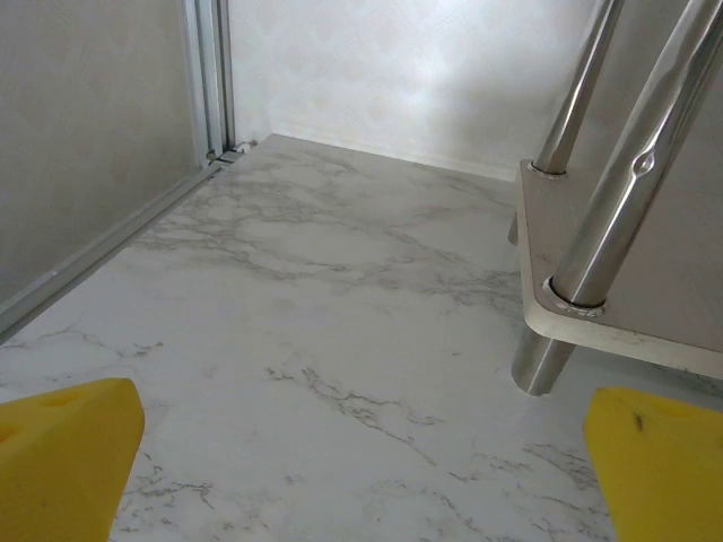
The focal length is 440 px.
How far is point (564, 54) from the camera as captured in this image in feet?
1.32

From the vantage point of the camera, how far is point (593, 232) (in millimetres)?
190

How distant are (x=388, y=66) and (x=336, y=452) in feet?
1.25

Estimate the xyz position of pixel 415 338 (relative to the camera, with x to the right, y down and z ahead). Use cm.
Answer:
(3.4, 4.3, 27.5)

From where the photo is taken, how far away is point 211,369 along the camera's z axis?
0.785 ft

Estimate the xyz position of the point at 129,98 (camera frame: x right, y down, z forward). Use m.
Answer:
(-0.209, -0.154, 0.397)

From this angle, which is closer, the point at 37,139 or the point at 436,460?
the point at 436,460

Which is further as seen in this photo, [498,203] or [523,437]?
[498,203]

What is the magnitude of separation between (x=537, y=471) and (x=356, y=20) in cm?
41.6

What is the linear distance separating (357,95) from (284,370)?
1.098ft

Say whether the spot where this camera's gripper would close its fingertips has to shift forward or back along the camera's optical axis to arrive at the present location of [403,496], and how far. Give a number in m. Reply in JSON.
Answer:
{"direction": "forward", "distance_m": 0.100}

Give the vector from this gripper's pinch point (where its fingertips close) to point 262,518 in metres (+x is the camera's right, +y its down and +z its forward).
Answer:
(-0.041, 0.073, 0.086)

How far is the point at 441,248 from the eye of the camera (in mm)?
360

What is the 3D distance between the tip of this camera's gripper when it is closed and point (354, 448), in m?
0.13

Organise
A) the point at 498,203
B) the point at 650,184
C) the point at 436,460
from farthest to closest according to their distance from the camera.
the point at 498,203 > the point at 436,460 > the point at 650,184

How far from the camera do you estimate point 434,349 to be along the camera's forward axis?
269mm

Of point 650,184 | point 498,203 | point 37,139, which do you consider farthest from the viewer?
point 498,203

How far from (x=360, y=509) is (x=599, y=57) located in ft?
0.99

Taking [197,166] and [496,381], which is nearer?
[496,381]

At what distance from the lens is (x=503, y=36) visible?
0.41 m

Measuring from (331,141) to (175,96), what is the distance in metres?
0.17

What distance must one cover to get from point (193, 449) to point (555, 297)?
183mm

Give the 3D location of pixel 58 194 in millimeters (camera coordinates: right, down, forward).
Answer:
(-239, -59, 346)

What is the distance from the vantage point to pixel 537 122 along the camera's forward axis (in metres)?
0.44

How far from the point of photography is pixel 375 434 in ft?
0.72

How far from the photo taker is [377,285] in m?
0.31

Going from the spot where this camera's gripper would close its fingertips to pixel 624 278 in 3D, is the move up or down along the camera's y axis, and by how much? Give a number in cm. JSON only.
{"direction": "up", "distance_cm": 2.5}
